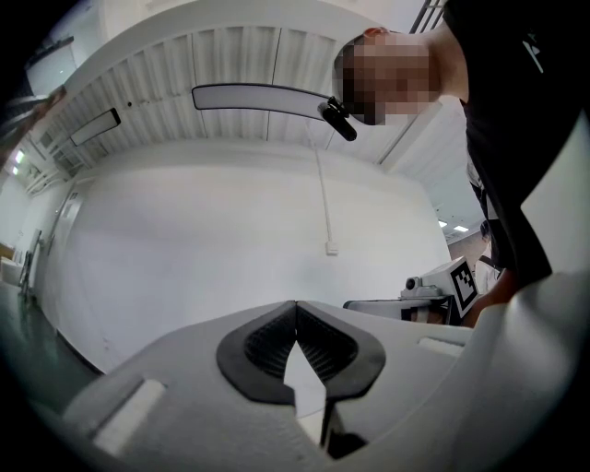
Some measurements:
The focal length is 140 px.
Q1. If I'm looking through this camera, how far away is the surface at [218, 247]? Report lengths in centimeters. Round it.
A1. approximately 92 centimeters

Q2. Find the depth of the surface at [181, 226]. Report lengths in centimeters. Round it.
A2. approximately 92 centimeters

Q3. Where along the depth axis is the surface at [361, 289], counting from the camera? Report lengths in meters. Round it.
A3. approximately 1.01 meters

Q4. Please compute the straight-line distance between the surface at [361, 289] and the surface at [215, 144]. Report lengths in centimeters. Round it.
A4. approximately 213 centimeters

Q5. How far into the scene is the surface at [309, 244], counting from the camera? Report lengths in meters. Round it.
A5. approximately 1.07 meters

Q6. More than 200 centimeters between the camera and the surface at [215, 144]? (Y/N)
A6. N

